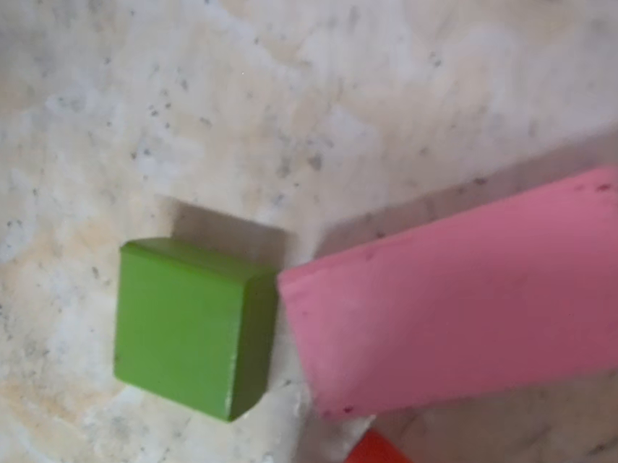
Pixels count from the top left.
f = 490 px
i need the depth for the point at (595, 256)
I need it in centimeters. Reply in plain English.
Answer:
The camera sees the point at (595, 256) at a depth of 6.8 centimeters.
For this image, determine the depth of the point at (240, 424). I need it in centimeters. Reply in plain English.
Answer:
The point at (240, 424) lies at roughly 11.6 centimeters from the camera.
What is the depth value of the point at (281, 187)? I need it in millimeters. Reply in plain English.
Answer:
Relative to the camera, the point at (281, 187) sits at a depth of 107 millimeters.
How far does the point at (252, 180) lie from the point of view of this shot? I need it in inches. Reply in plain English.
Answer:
The camera sees the point at (252, 180) at a depth of 4.3 inches.
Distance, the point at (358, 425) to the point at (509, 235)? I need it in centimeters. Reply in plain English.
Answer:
A string stretched from the point at (358, 425) to the point at (509, 235) would measure 5.3 centimeters.
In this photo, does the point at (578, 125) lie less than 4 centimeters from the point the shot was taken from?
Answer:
No
